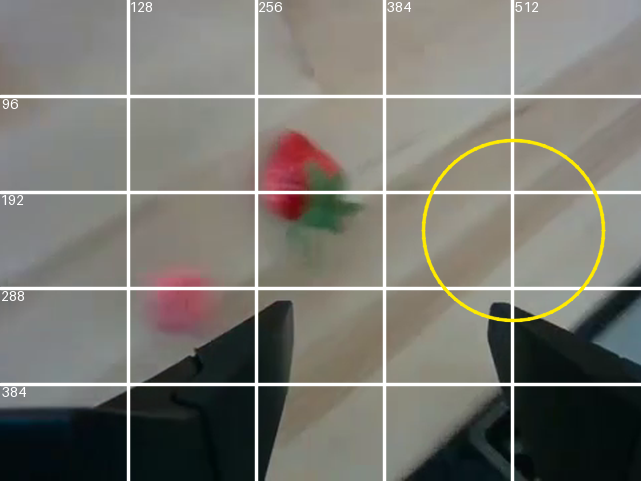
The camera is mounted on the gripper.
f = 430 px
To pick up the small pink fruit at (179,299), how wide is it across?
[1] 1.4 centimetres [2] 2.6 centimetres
[2] 2.6 centimetres
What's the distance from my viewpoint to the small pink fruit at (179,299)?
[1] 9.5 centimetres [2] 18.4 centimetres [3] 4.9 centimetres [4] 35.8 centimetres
[2] 18.4 centimetres
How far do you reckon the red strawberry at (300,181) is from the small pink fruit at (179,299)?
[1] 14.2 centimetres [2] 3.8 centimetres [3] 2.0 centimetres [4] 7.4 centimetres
[4] 7.4 centimetres
